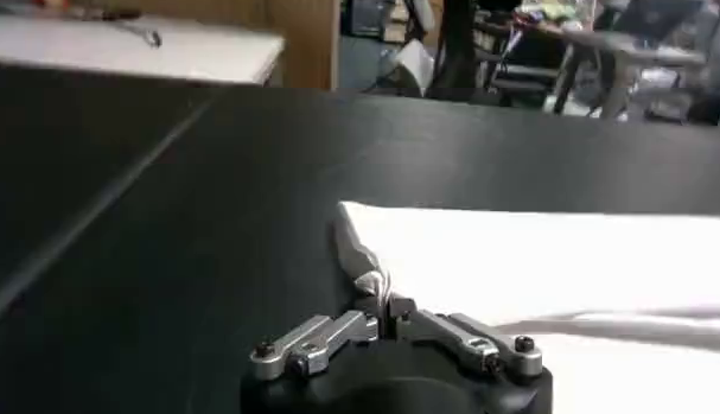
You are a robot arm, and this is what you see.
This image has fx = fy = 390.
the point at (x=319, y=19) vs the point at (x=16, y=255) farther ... point at (x=319, y=19)
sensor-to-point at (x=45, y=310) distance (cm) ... 20.8
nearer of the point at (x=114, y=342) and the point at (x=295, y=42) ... point at (x=114, y=342)
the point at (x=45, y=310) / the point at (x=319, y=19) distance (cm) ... 96.3
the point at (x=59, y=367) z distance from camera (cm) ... 18.2
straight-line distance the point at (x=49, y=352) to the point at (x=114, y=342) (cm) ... 2.8
